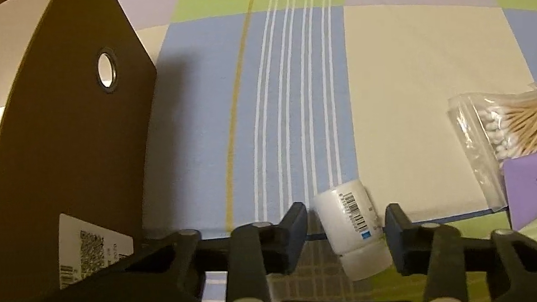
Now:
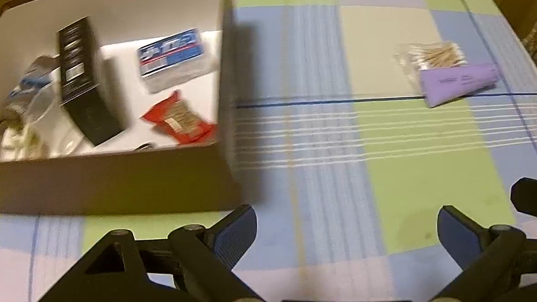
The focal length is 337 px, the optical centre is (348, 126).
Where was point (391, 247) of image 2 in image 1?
out of view
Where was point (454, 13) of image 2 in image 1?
out of view
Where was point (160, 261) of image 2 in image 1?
on the gripper
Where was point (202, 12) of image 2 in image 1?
hidden
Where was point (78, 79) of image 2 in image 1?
out of view
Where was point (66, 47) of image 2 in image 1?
out of view
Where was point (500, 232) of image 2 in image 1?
on the gripper
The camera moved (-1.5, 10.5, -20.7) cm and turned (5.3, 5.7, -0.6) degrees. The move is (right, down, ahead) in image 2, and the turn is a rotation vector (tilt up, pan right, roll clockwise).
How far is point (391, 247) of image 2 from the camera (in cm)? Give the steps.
In image 1: out of view, so can't triangulate
Depth by eye ≈ 29.0 cm
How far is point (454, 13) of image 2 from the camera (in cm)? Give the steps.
In image 1: out of view, so can't triangulate
Depth by eye ≈ 50.8 cm
